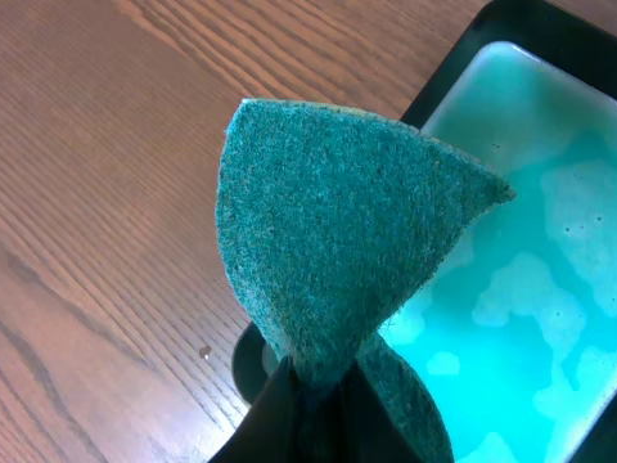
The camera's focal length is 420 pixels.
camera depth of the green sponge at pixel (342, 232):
8.5 cm
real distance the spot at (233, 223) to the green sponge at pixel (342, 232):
2.4 cm
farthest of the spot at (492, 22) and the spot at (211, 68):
The spot at (211, 68)
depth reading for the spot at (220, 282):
27.5 cm
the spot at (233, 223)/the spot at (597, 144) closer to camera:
The spot at (233, 223)
